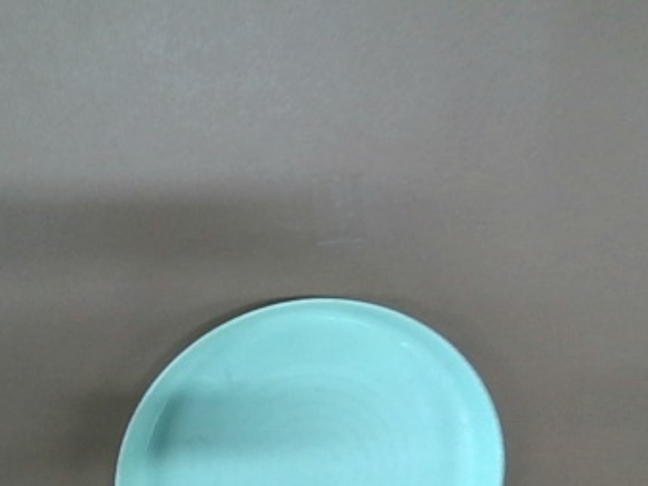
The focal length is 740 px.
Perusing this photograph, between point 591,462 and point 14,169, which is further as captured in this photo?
point 591,462

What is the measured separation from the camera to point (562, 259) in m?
0.361

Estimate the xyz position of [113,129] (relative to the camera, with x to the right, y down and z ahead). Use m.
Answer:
(-0.089, -0.047, 0.313)

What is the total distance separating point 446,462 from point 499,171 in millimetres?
143

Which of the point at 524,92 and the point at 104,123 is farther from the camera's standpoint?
the point at 524,92

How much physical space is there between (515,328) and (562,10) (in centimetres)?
14.5

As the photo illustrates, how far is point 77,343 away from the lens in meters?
0.323

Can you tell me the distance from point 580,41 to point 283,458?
0.769ft

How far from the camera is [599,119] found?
1.162ft

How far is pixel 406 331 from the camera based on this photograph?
1.125 feet

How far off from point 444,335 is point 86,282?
0.167 meters

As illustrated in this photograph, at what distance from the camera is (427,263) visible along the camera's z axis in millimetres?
349

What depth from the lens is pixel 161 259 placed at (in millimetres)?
325

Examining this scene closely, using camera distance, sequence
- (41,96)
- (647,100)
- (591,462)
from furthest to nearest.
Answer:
1. (591,462)
2. (647,100)
3. (41,96)

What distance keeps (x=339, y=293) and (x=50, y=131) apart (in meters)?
0.144

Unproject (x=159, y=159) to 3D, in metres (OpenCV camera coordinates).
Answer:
(-0.071, -0.035, 0.319)

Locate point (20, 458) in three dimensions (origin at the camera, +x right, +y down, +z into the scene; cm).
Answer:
(-13.9, 9.8, 32.4)

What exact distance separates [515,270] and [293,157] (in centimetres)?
11.9

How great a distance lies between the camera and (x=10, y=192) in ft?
1.013

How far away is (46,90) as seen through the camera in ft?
1.005

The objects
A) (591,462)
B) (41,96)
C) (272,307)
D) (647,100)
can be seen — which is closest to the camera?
(41,96)

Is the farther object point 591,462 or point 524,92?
point 591,462

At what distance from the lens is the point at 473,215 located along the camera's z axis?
34.9 centimetres
